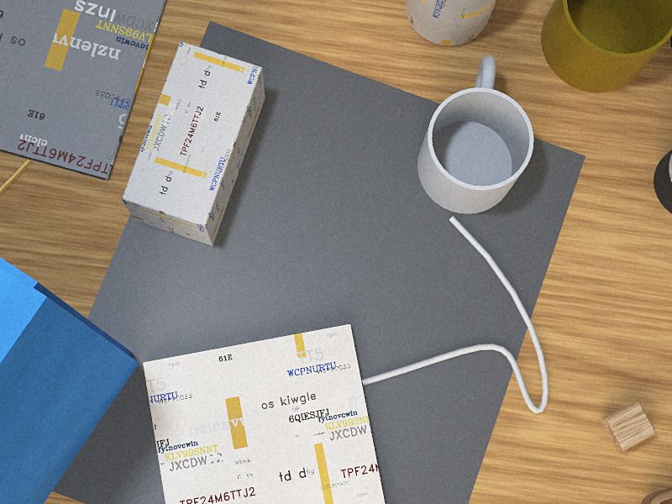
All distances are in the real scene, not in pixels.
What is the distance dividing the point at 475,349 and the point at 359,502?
5.67 inches

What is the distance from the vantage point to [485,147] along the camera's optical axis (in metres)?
0.932

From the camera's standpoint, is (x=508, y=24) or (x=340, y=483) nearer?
(x=340, y=483)

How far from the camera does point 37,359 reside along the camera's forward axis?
0.623 metres

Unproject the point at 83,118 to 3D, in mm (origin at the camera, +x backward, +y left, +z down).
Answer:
(-922, 195, -103)

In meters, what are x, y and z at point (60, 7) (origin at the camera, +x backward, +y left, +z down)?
(-0.939, 0.216, -0.192)

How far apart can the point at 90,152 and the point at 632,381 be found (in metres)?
0.449

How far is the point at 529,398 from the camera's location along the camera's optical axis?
2.940 ft

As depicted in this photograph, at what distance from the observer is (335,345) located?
892 millimetres

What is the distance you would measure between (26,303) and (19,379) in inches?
2.40

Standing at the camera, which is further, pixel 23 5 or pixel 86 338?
pixel 23 5

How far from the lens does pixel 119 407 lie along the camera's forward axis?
89.0cm

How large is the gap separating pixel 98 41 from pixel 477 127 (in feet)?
0.997

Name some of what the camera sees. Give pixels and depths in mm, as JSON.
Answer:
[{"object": "block", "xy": [628, 426], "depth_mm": 881}, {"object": "box", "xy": [195, 143], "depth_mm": 855}]

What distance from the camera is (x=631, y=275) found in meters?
0.921

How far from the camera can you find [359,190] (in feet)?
3.040

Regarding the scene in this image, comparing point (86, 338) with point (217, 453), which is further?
point (217, 453)

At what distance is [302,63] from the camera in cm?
94.5
